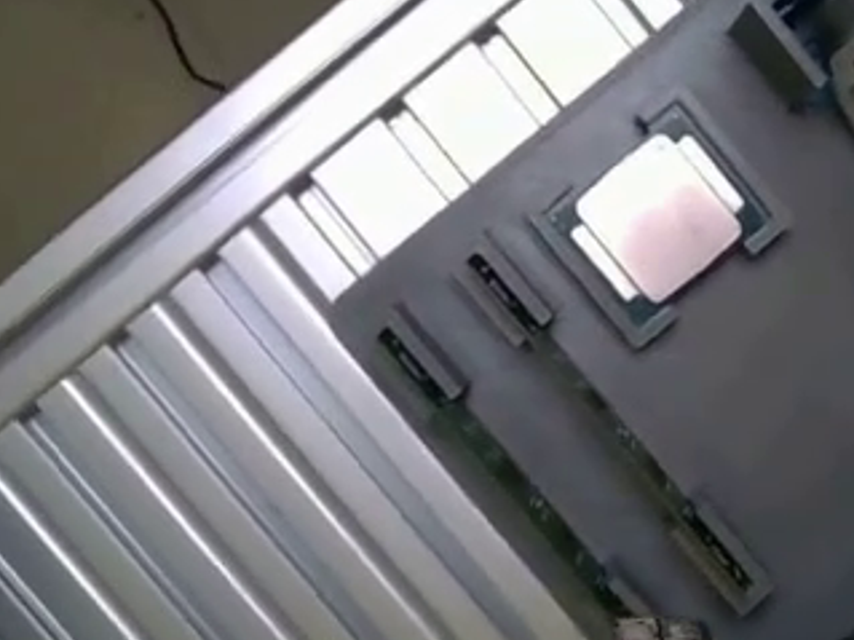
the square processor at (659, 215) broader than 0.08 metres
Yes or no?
no
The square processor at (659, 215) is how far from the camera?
around 13 inches
